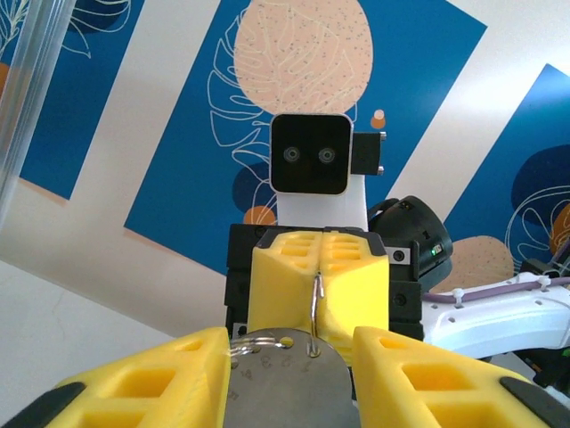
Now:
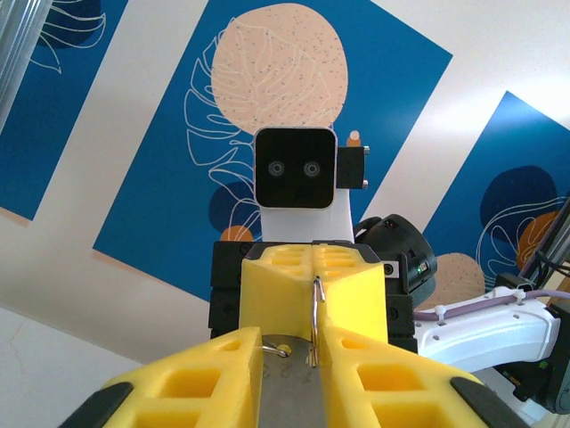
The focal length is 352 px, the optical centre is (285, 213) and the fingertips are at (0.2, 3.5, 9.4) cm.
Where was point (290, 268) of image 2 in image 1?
[297, 260]
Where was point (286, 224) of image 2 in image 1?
[302, 208]
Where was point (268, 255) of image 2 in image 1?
[278, 243]
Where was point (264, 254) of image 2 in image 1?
[274, 242]
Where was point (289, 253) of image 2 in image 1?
[299, 242]
